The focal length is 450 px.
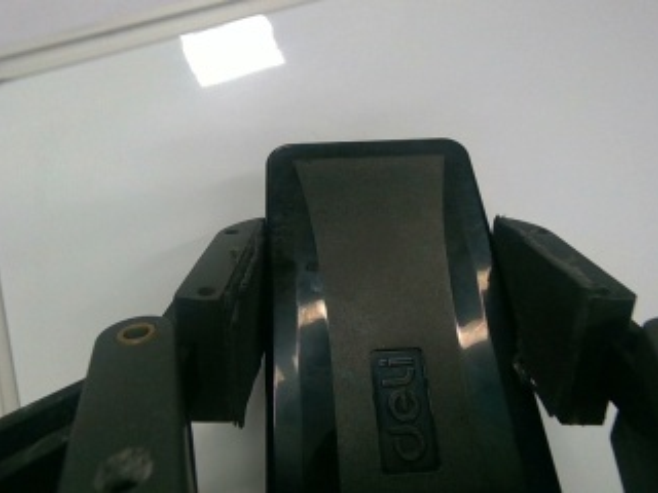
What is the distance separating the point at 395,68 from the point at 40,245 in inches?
5.22

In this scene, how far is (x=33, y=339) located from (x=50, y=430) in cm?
6.1

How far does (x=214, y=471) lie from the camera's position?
105 millimetres

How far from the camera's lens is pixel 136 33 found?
0.166 m

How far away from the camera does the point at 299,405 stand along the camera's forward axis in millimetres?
76

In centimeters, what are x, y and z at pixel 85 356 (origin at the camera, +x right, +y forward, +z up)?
(-6.2, 11.3, -2.8)

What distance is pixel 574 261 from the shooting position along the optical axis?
0.076 meters

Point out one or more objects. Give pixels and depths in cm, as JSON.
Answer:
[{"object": "white board", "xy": [564, 124], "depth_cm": 15.9}, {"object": "black board eraser", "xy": [375, 309], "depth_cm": 8.5}]

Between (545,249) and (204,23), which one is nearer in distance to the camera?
(545,249)

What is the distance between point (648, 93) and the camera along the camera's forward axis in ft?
0.558

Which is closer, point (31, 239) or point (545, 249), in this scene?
point (545, 249)

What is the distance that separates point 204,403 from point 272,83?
12.3cm

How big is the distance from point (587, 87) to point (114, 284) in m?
0.179

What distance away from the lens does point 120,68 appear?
0.160 m

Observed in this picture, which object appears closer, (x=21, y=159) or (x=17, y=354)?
(x=17, y=354)

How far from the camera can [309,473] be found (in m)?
0.070

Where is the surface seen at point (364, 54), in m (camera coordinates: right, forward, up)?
(0.014, 0.170, 0.073)

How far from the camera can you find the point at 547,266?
7.7cm
